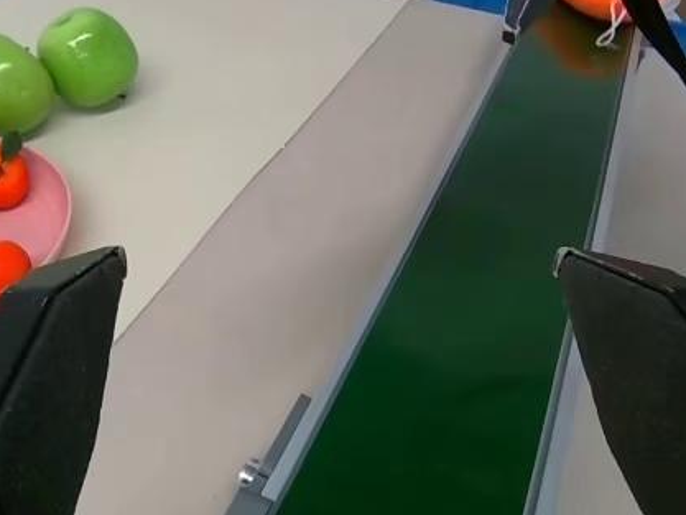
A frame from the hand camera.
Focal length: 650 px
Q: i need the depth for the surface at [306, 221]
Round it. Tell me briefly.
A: Its depth is about 17 in.
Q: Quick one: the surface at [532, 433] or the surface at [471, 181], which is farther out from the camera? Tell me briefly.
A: The surface at [471, 181], it's more distant.
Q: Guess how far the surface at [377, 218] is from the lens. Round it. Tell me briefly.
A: Depth: 17 in.
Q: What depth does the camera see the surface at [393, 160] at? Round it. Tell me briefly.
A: That's 19 in.
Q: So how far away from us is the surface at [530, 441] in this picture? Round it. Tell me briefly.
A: It's 10 in away.
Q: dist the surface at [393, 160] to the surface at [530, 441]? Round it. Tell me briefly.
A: Best guess: 11 in.
